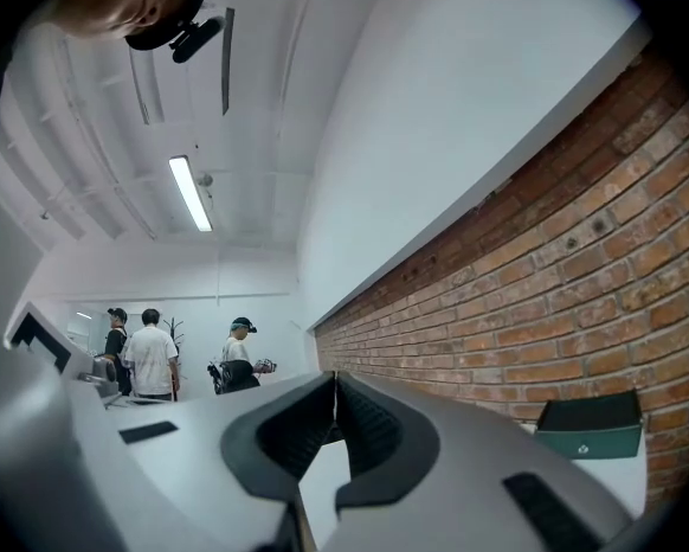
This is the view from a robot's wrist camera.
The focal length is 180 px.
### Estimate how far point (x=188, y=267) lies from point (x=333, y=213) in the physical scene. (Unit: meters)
3.19 m or so.

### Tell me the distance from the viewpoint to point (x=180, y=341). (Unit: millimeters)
About 2242 mm.

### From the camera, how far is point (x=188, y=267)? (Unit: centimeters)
Roughly 276 cm.

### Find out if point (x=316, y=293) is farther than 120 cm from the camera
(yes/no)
yes

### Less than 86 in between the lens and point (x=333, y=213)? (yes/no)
yes

